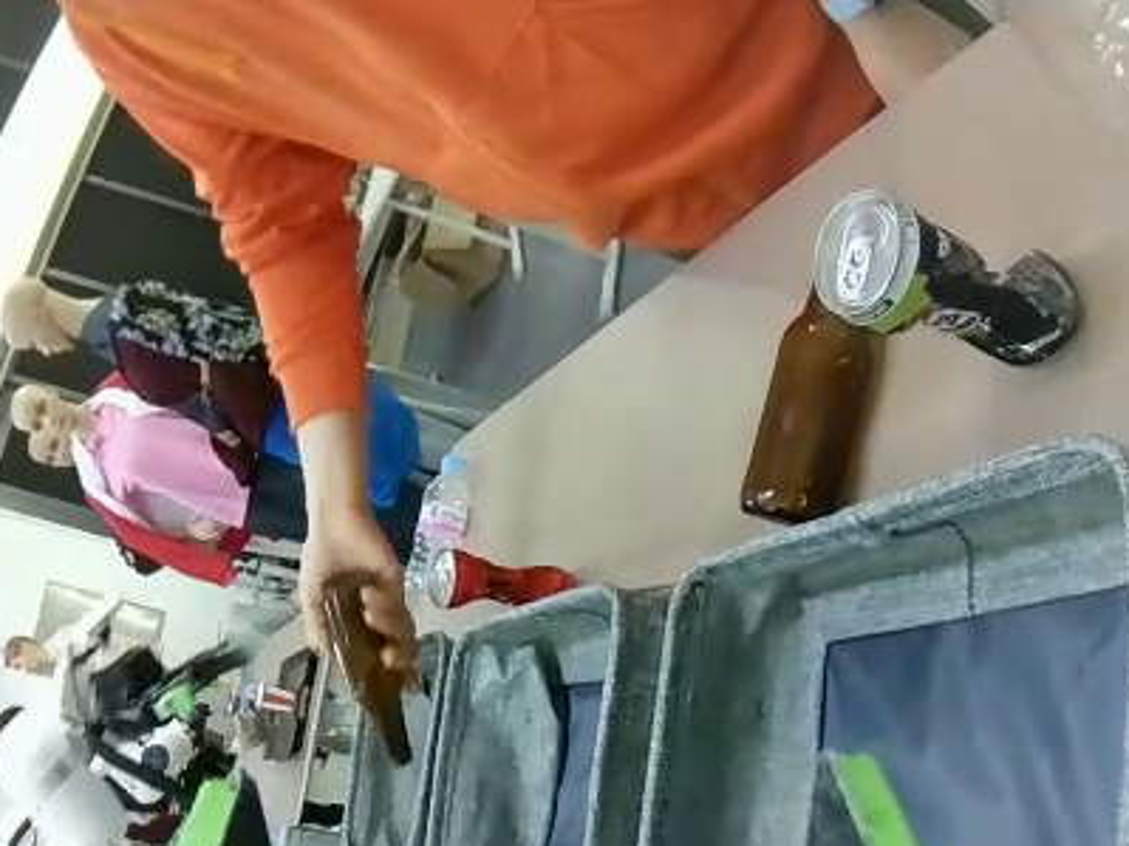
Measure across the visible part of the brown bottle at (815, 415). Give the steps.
Actual span ≈ 5.6 cm
Edge pixels: (764, 402), (857, 426)
Span in the image = sqrt((857 - 764)^2 + (426 - 402)^2) = 96 px
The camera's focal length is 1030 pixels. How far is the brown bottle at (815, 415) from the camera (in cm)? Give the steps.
Depth = focal length * actual span / span in the image = 1030 * 5.6 / 96 = 60.1 cm
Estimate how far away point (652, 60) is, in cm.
68.8
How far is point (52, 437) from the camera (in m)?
3.02
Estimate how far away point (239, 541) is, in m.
3.07
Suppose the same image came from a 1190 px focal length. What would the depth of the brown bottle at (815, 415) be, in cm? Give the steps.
Depth = focal length * actual span / span in the image = 1190 * 5.6 / 96 = 69.4 cm
